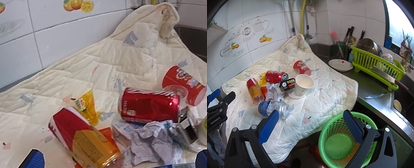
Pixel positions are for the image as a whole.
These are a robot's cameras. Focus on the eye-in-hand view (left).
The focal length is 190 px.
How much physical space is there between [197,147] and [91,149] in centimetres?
20.7

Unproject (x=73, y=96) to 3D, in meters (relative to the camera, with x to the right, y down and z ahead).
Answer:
(-0.082, 0.033, 0.513)

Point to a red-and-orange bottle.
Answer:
(84,142)

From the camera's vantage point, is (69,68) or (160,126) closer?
(160,126)

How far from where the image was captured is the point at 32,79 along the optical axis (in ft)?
1.482

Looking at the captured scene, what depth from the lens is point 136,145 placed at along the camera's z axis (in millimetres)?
318

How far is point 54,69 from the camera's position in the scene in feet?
1.605

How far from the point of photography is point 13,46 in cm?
43.8

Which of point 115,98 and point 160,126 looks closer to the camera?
point 160,126

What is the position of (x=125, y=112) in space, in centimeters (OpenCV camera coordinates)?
(4.1, 5.3, 34.2)

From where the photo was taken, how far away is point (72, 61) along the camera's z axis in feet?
1.691

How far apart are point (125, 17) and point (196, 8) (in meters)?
0.352

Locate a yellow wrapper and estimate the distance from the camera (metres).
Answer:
[86,104], 0.449 metres

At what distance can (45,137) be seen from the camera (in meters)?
0.419

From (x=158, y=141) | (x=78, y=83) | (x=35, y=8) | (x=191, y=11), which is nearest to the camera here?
(x=158, y=141)

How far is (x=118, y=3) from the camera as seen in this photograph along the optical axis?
592 millimetres

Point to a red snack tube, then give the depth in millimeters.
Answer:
[184,84], 439 millimeters

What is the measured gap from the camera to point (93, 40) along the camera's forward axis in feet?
1.897

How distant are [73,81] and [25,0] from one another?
258mm

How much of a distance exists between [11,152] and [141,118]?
12.12 inches

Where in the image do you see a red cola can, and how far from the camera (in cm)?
(148,105), 32.5 cm
